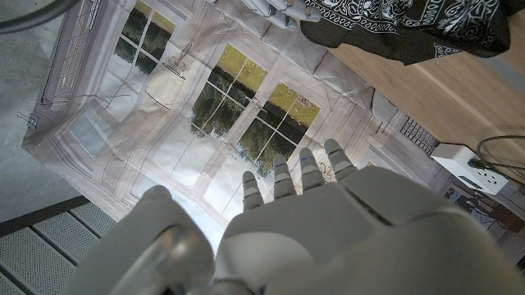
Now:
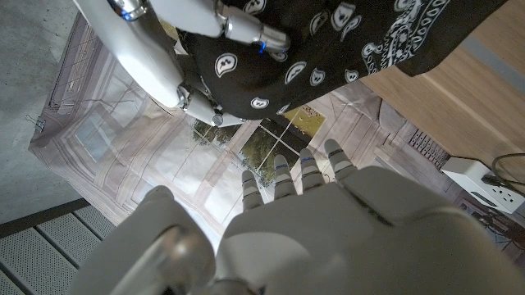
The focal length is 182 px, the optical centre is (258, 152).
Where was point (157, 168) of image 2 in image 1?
[156, 161]
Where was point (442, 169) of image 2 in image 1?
[432, 155]
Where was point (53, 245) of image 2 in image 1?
[51, 244]
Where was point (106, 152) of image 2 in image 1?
[103, 148]
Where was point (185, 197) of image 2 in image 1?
[185, 190]
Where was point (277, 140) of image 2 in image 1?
[274, 131]
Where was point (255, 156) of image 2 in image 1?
[253, 147]
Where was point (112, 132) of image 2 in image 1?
[108, 127]
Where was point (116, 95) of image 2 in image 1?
[110, 90]
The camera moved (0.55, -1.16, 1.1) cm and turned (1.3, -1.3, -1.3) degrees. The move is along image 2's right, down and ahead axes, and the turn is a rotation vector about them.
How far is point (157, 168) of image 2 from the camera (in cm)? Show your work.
In image 1: (156, 161)
Lens distortion: small
Without the rotation = (156, 161) rotated by (-1.3, 1.3, 1.3) degrees = (161, 163)
Disparity in y = 163 − 168 = -5 px, too small to triangulate
Depth ≈ 56.6 cm
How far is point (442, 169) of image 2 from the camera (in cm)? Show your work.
In image 1: (432, 155)
Lens distortion: small
Without the rotation = (432, 155) rotated by (-1.3, 1.3, 1.3) degrees = (440, 163)
Disparity in y = 163 − 169 = -6 px, too small to triangulate
Depth ≈ 50.5 cm
